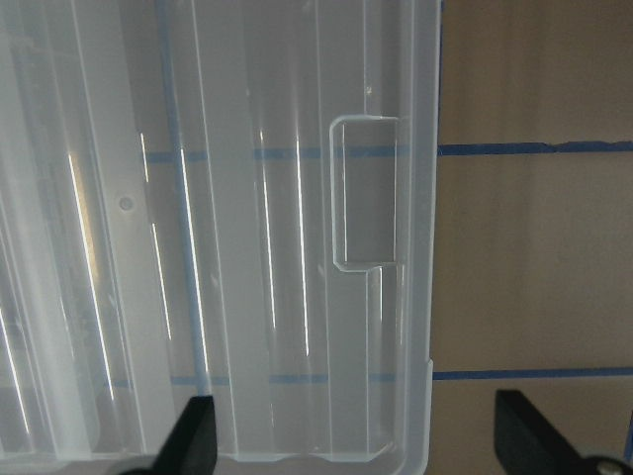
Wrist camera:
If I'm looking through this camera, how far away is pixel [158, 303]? Maybe 47 centimetres.
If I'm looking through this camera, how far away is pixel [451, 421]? Maybe 51 centimetres.
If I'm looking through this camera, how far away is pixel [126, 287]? Maybe 47 centimetres.
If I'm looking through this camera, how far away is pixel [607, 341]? Maybe 48 centimetres.
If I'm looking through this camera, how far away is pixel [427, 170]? Maybe 23 centimetres.
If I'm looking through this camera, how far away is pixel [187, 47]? Maybe 40 centimetres.
